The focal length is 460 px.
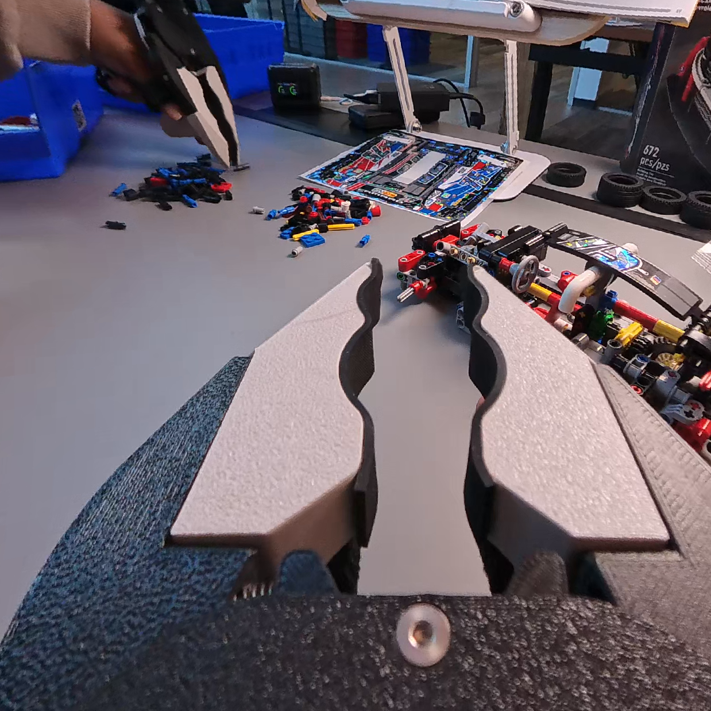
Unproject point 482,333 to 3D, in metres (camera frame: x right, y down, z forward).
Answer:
(0.029, -0.005, 0.100)

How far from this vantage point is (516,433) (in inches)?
3.02

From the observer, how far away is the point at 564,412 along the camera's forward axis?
7.9 centimetres

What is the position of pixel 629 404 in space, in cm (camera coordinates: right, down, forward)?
(5.0, 0.9, 7.9)

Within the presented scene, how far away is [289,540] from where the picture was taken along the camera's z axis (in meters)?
0.069

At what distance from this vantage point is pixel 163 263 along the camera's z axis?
0.381 m

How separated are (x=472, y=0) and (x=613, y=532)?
452 mm

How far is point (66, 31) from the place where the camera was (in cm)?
44.4

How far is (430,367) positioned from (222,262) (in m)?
0.197

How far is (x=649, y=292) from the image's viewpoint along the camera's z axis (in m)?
0.208

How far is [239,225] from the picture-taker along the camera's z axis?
1.394 feet

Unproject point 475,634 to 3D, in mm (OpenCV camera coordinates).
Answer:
(13, 30, 52)

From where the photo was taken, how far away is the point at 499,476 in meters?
0.071

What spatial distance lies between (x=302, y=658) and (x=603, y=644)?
0.103ft

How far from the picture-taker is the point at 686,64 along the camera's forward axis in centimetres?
36.8
